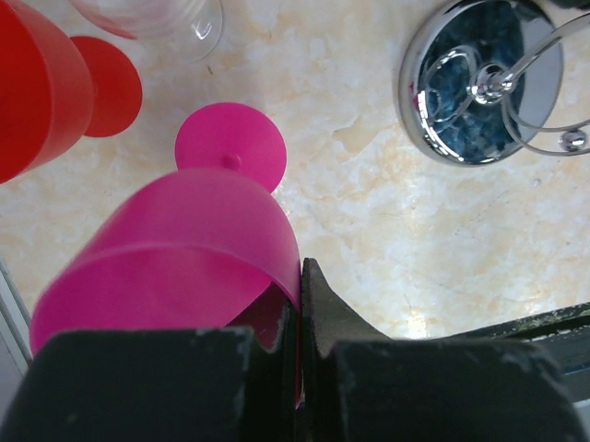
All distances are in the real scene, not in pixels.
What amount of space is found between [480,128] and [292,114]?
16.7 cm

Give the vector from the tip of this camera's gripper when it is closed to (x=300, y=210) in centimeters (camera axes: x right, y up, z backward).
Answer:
(-0.1, 3.0, -18.8)

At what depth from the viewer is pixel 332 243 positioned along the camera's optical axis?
353 mm

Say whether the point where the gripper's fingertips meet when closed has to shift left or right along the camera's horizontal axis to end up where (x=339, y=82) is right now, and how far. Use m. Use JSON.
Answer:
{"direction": "right", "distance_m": 0.033}

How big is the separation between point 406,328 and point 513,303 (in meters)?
0.132

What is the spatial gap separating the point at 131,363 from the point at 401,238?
35.1cm

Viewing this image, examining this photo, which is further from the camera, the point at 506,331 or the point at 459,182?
the point at 506,331

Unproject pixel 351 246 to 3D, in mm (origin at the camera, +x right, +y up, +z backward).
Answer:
(51, -25, -357)

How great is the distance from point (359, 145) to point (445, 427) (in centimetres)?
31.3

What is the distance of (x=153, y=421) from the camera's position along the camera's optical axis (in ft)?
0.097

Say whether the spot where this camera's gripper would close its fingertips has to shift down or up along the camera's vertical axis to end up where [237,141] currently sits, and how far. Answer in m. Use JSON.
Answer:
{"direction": "up", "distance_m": 0.071}

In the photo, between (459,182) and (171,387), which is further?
(459,182)

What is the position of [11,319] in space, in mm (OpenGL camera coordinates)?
(-271, -93, -335)

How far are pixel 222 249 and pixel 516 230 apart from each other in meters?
0.383

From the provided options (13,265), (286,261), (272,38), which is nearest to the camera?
(286,261)

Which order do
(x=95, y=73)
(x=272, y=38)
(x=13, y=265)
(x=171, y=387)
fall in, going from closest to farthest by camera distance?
(x=171, y=387)
(x=95, y=73)
(x=272, y=38)
(x=13, y=265)

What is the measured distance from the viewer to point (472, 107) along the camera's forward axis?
12.17 inches

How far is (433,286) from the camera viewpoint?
1.274ft

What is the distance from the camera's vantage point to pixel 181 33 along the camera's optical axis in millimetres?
276

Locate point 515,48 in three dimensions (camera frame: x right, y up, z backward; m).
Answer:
(0.182, 0.146, -0.300)

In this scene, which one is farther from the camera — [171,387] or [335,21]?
[335,21]

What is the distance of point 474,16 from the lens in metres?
0.289

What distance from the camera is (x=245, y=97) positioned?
299mm

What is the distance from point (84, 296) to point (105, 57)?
0.732 feet

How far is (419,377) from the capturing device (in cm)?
3.1

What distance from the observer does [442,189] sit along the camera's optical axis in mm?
353

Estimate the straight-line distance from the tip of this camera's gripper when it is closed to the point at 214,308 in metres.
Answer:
0.043
